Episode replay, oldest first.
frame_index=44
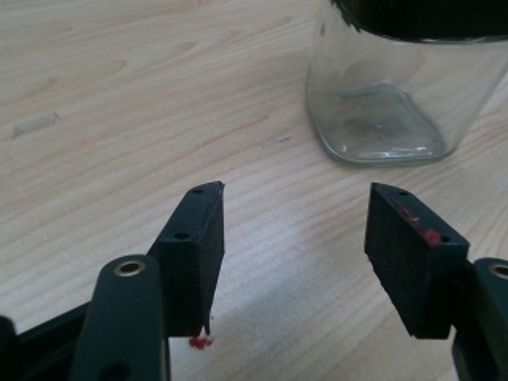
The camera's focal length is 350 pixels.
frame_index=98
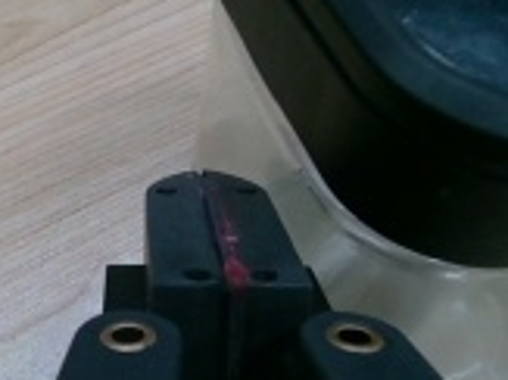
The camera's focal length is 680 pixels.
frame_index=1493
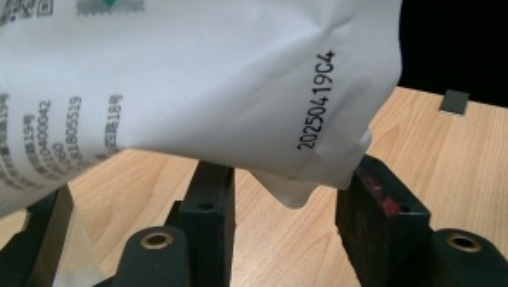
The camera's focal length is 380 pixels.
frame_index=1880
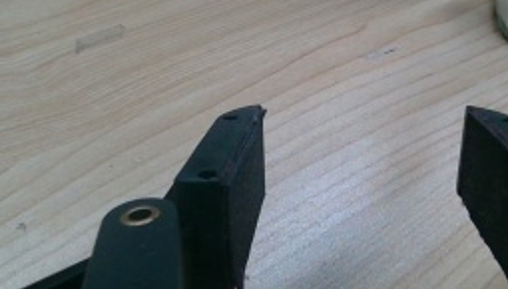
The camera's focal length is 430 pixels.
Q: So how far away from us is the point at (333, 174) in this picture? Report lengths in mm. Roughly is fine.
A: 150
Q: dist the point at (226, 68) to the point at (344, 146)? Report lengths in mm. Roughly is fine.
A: 63
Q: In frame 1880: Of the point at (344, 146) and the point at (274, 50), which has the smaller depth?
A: point at (344, 146)
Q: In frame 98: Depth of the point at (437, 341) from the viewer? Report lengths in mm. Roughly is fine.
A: 141
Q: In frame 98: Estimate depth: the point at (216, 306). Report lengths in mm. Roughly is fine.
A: 81
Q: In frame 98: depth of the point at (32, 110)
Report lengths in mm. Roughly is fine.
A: 180
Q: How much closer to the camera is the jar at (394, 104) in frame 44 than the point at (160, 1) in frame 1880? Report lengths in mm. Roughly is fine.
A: 40
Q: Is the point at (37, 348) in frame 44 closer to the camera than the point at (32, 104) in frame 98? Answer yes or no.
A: yes
